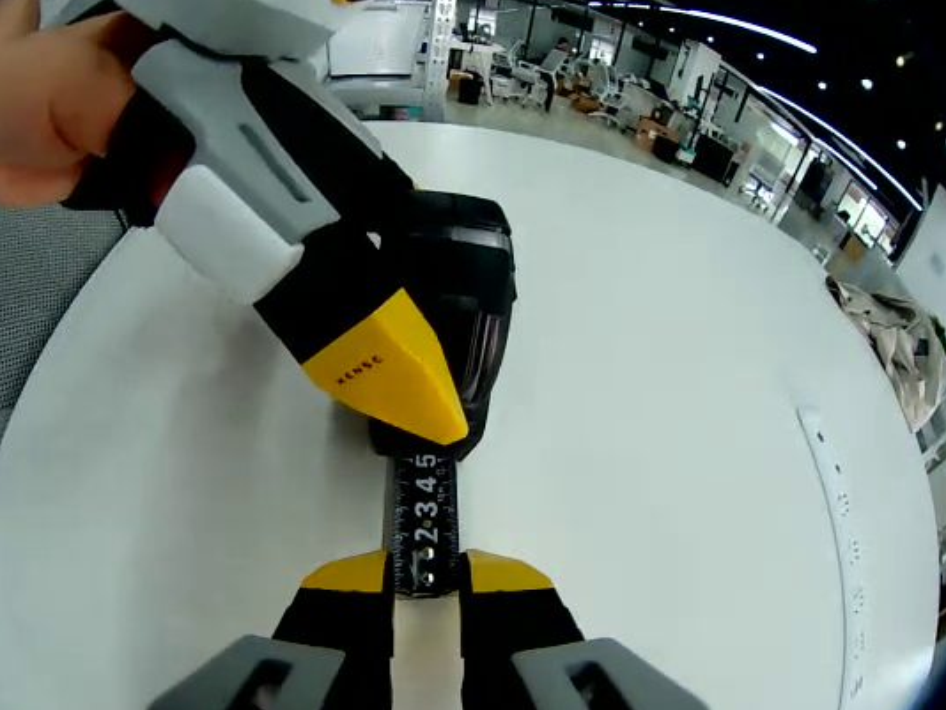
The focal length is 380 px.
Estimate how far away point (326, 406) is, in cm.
16.1
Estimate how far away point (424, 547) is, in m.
0.113
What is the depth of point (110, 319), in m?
0.181
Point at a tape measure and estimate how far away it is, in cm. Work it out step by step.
Position in the image: (420, 491)
Edges: (391, 525), (457, 523)
Size in pixels = √((457 − 391)² + (525 − 523)²) = 66 px
Physical size ≈ 2.2 cm
Depth = focal length × physical size / size in pixels = 380 × 2.2 / 66 = 12.7 cm
